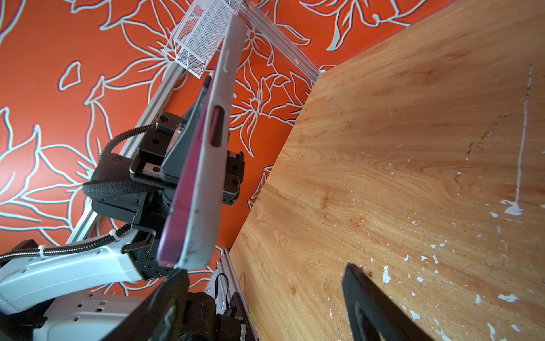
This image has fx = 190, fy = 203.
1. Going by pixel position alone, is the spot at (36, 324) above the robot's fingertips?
no
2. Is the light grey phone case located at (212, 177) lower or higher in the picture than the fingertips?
higher
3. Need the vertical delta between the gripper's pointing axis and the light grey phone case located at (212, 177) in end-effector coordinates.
51 mm up
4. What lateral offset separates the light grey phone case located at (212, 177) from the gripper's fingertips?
19 mm left
